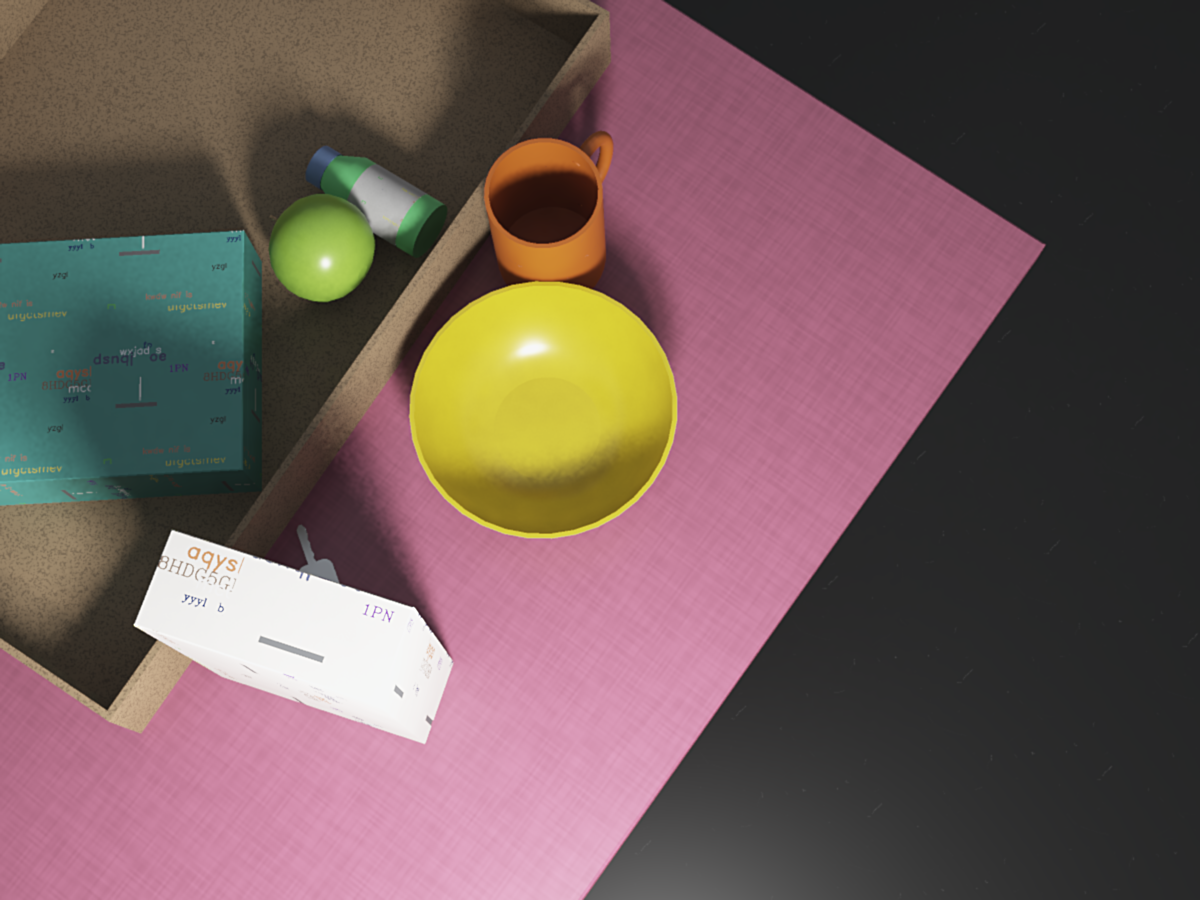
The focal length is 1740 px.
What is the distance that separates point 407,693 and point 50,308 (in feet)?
1.28

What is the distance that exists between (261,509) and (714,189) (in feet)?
1.34

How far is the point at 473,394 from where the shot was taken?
48.84 inches

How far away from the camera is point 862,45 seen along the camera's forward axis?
7.497 feet

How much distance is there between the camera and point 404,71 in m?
1.32

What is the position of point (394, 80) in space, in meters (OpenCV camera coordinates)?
(-0.156, -0.280, 1.316)

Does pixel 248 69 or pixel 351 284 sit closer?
pixel 351 284

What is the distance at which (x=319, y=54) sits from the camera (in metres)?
1.32

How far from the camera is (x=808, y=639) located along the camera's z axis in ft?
6.83

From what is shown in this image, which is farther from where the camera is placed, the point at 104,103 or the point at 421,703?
the point at 104,103

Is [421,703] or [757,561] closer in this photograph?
[421,703]

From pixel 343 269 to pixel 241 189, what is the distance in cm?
14.0

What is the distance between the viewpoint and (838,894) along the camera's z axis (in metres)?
2.00

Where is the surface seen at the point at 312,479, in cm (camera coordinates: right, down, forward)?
(-20.3, 2.1, 122.6)

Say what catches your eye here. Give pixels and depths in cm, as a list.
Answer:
- bottle (380,199): 124.3 cm
- bowl (543,409): 124.4 cm

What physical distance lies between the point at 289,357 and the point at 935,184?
492 millimetres

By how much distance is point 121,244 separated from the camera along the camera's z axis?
1218 millimetres

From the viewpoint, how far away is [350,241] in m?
1.21
